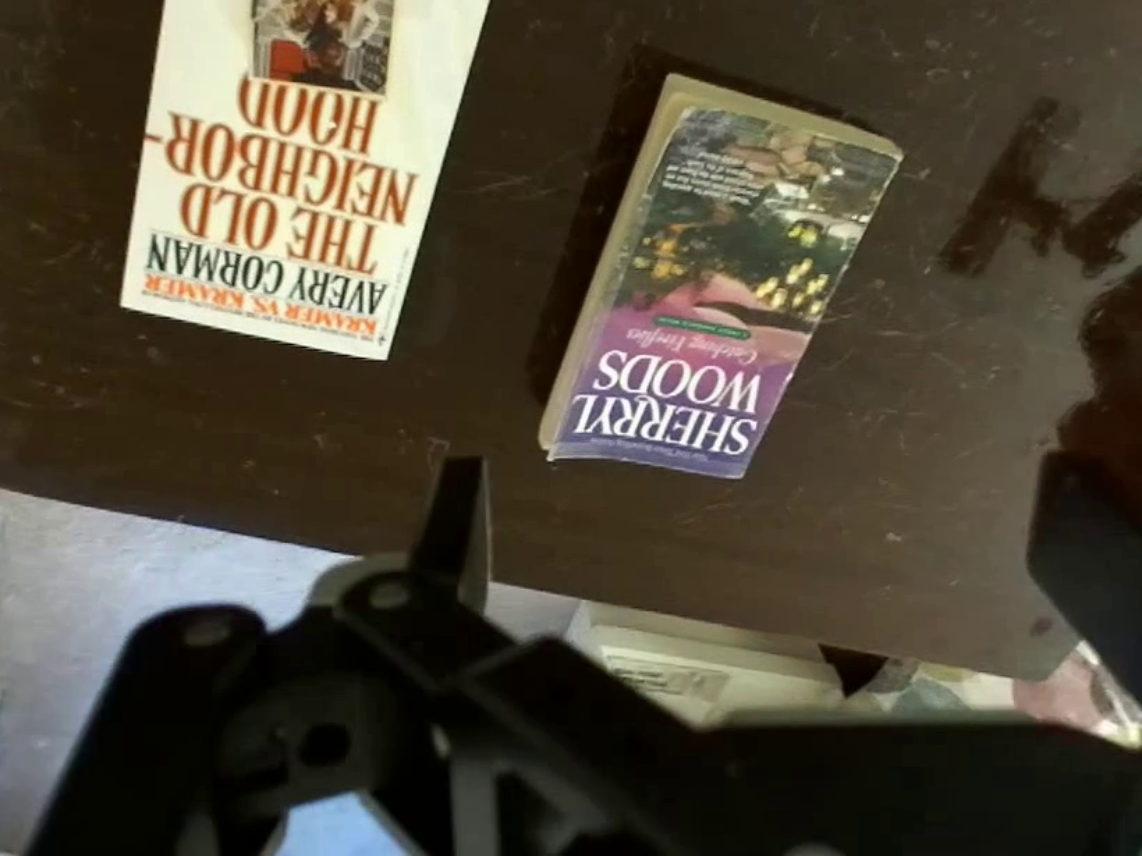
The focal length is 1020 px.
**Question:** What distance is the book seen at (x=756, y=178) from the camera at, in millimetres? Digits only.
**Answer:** 401

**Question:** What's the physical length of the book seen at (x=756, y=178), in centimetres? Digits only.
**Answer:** 16.8

